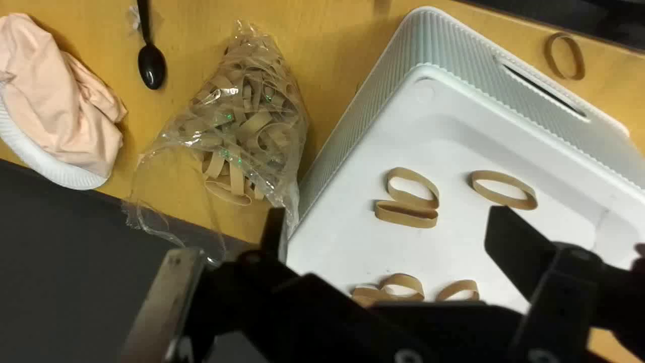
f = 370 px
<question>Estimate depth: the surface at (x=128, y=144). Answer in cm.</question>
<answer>Around 60.6 cm.</answer>
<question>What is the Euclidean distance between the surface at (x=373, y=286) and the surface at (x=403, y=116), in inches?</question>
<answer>8.6 in or so.</answer>
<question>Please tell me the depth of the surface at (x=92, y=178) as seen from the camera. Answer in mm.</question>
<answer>About 650 mm from the camera.</answer>
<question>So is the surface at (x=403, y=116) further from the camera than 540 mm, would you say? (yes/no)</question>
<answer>no</answer>
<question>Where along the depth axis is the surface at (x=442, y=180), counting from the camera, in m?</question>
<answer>The surface at (x=442, y=180) sits about 0.323 m away.</answer>
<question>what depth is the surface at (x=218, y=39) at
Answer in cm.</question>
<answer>Estimated at 46.1 cm.</answer>
